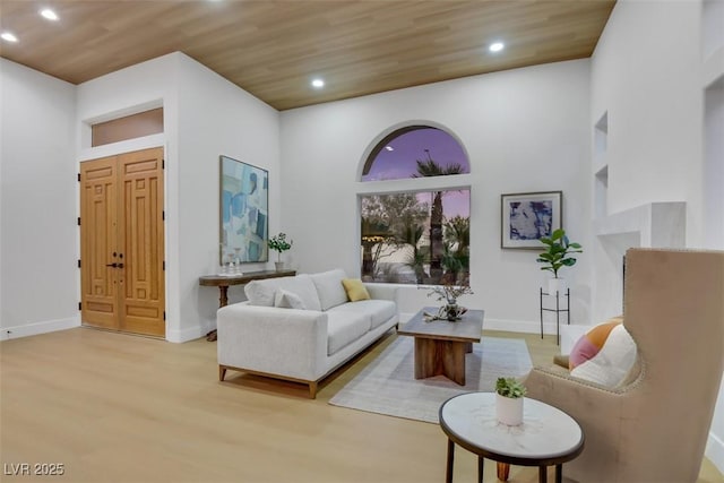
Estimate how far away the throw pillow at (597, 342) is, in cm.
168.7
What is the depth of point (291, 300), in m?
3.031
